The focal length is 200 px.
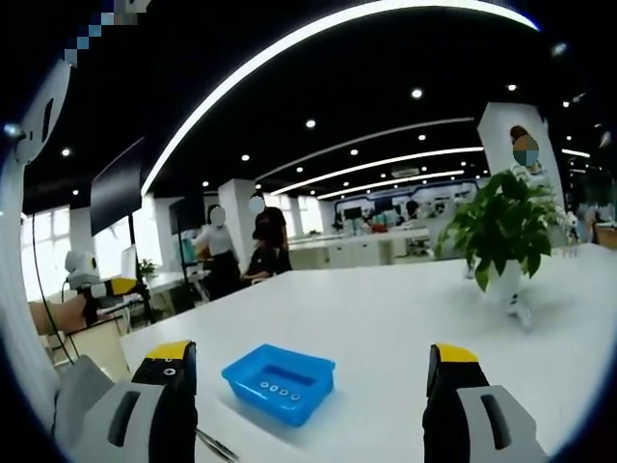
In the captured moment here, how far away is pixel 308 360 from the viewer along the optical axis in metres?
0.309

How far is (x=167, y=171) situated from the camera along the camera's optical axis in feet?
10.139

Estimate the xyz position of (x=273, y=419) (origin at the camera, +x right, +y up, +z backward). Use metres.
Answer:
(-0.057, -0.259, -0.222)

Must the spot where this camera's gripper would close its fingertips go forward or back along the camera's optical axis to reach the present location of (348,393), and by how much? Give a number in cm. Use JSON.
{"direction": "forward", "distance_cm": 13.9}

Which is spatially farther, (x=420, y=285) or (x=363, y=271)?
(x=363, y=271)

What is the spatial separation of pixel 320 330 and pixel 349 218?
518.6 cm

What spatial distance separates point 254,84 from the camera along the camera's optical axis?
176.0 cm

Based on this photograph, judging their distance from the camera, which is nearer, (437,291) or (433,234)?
(437,291)

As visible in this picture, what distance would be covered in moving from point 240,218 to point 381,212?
356.3 cm

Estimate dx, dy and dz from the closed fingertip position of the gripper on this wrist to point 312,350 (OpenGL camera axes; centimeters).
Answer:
(0.0, -17.1, -29.3)

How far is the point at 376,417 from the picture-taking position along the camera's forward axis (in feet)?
0.653

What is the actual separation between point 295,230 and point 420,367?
5.282 metres

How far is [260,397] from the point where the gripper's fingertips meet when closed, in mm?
200

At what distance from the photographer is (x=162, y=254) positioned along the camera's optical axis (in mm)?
3543

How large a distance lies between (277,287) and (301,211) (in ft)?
15.051

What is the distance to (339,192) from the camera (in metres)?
5.395

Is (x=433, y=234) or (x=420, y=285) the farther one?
(x=433, y=234)

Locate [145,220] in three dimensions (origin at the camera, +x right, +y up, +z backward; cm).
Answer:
(-350.5, 56.7, -322.3)

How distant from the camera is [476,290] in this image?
1.583 feet

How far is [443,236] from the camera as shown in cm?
52.4

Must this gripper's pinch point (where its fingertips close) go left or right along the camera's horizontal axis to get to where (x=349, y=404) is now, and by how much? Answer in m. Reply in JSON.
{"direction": "right", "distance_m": 0.054}

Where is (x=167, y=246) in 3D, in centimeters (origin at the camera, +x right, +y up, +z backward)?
(-314.6, 1.8, -365.8)

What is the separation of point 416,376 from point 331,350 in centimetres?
19.9

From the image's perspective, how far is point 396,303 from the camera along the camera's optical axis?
22.92 inches

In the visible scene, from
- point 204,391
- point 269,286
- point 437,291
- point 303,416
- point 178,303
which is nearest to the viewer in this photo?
point 303,416

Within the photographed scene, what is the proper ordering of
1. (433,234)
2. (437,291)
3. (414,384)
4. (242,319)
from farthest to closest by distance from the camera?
(433,234)
(242,319)
(437,291)
(414,384)

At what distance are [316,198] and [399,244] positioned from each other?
2610 mm
